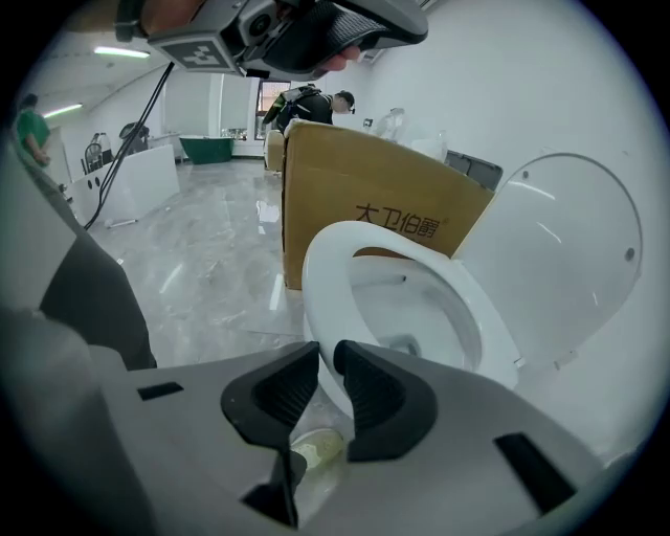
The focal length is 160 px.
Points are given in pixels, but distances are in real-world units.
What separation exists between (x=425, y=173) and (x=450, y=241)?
346 mm

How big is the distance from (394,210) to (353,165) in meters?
0.201

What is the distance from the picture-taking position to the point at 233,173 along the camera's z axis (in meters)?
2.001

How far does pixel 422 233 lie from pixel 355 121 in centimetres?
322.6

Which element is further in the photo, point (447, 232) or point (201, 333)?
point (447, 232)

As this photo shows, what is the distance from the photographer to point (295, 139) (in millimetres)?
332

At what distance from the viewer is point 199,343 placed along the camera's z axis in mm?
441

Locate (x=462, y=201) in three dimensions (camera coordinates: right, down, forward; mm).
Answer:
(477, -245, 481)

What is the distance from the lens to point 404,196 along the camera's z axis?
464 mm

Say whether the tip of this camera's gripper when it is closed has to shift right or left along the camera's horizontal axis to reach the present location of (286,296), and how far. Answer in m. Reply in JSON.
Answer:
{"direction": "left", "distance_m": 0.213}

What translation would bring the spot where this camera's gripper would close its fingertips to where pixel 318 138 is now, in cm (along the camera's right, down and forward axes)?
(-3.5, -37.5, 22.9)

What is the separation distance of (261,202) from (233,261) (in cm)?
83.0

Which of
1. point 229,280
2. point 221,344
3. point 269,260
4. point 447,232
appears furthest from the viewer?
point 269,260

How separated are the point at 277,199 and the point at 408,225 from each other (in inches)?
53.30

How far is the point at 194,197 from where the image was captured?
1.225m

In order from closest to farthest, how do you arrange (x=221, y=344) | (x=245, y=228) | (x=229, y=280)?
(x=221, y=344), (x=229, y=280), (x=245, y=228)

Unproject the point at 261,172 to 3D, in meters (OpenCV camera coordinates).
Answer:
(-1.185, -1.507, 2.186)

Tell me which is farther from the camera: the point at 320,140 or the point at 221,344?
the point at 221,344

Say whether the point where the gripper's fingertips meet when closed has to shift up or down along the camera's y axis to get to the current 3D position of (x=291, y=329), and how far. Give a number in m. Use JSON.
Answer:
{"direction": "down", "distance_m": 0.192}

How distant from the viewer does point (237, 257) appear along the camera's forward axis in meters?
0.792

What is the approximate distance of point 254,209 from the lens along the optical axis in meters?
1.220

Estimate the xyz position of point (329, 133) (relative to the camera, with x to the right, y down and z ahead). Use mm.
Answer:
(-16, -332, 328)

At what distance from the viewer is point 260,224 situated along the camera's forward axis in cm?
106.7

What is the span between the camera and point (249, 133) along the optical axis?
268.0 cm

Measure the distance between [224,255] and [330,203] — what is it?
0.685 m

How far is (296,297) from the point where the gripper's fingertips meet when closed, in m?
0.617
